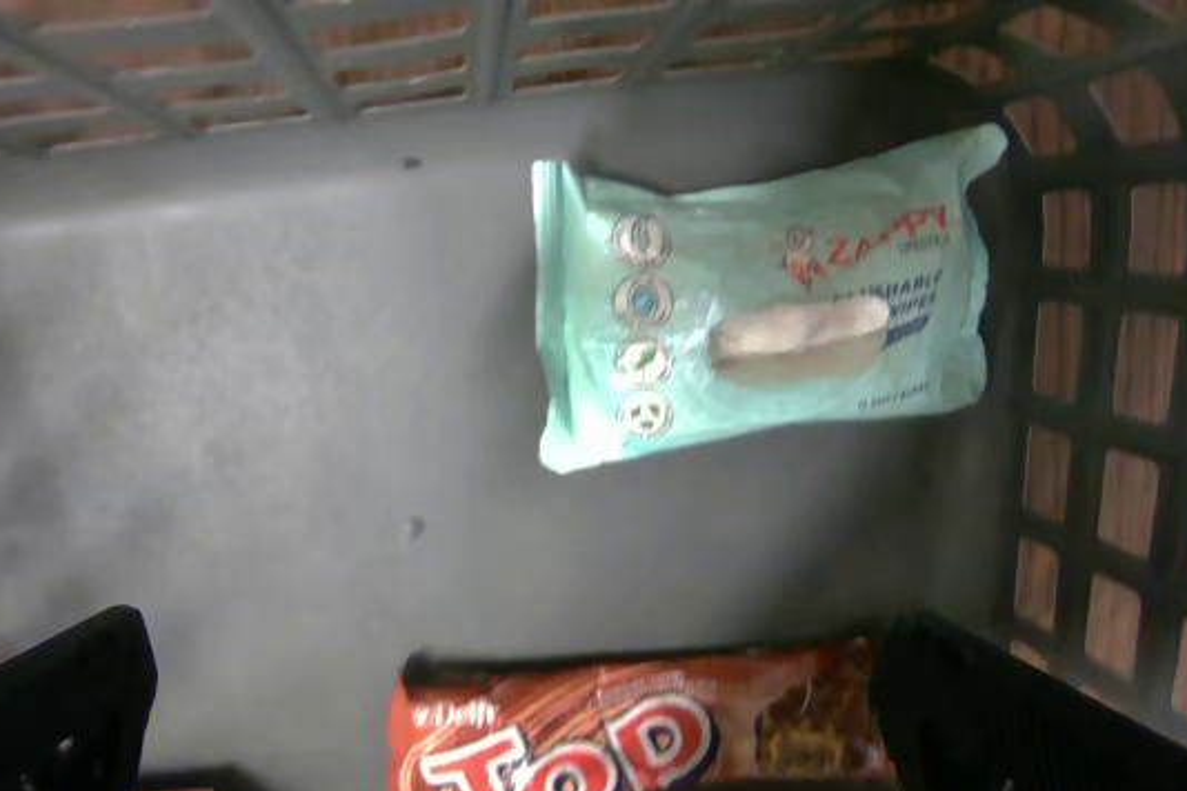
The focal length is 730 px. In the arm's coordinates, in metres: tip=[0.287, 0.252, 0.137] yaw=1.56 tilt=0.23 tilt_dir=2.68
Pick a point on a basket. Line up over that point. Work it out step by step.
Basket: pixel (121, 401)
Where the gripper would land: (458, 417)
Error right in the picture ≈ -0.095 m
Error up in the picture ≈ 0.005 m
Picture right, in the arm's axes = (cos(yaw), sin(yaw)) = (cos(1.56), sin(1.56)) = (0.011, 1.000)
Picture up, in the arm's axes = (-sin(yaw), cos(yaw)) = (-1.000, 0.011)
Move = error right × picture right + error up × picture up = -0.095 × (0.011, 1.000) + 0.005 × (-1.000, 0.011) = (-0.006, -0.095) m
Target = tip + move = (0.287, 0.252) + (-0.006, -0.095) = (0.281, 0.157) m
Distance to move = √((-0.006)² + (-0.095)²) = 0.095 m
Already lined up (within 0.02 m)? 0.095 ≥ 0.02, so no
